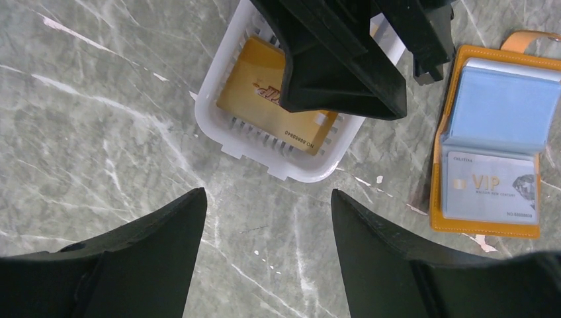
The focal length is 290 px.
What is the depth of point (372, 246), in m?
0.08
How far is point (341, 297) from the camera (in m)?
0.28
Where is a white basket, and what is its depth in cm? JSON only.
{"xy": [244, 140], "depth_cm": 20.1}
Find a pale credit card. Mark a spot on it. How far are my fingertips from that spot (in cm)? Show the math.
Where the fingertips would meet: at (268, 194), depth ≈ 14.9 cm
Pale credit card: at (491, 195), depth ≈ 24.5 cm
Ahead = object depth - fingertip depth = 24.5 - 14.9 = 9.6 cm
Right of the fingertips ≈ 19.0 cm
Down from the fingertips ≈ 1.3 cm
Total distance = √(ahead² + right² + down²) = √(9.6² + 19.0² + 1.3²) = 21.3 cm
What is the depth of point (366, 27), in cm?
9.9
